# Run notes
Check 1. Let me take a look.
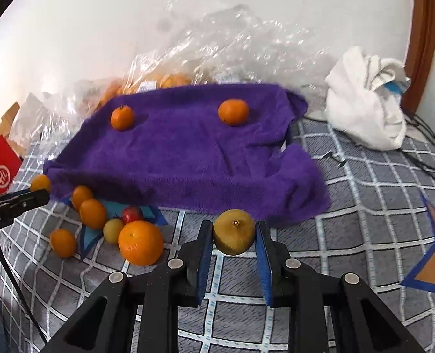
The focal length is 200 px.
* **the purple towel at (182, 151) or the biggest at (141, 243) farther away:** purple towel
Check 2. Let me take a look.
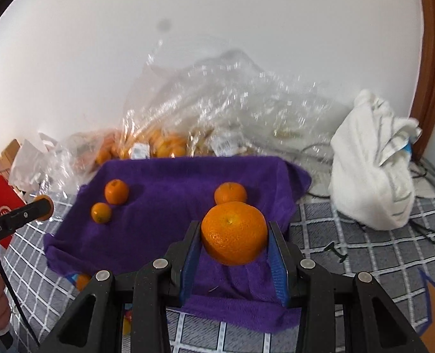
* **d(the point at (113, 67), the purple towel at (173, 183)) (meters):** 0.31
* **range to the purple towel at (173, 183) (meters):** 0.31
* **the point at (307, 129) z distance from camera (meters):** 0.32
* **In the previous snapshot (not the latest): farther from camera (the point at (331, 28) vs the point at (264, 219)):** point at (331, 28)
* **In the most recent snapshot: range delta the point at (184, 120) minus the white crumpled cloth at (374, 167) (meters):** 0.20
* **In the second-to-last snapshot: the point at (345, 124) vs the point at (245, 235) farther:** point at (345, 124)
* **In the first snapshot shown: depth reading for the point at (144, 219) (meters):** 0.19
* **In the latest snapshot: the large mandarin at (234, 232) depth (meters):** 0.10
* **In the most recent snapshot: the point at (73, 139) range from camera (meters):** 0.38
